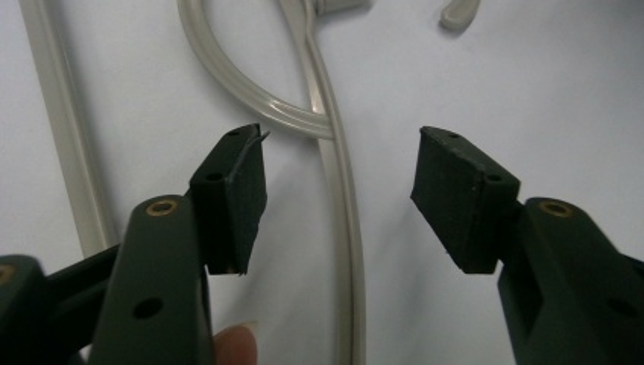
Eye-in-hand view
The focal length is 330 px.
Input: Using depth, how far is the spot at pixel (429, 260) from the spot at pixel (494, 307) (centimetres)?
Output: 3.0 centimetres
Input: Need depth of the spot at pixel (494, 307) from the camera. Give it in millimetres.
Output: 124 millimetres
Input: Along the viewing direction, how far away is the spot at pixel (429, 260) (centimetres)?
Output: 12.6 centimetres
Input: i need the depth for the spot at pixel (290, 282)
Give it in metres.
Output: 0.120 metres
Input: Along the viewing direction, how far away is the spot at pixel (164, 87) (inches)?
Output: 5.3 inches
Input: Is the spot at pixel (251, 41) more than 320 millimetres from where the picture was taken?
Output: no
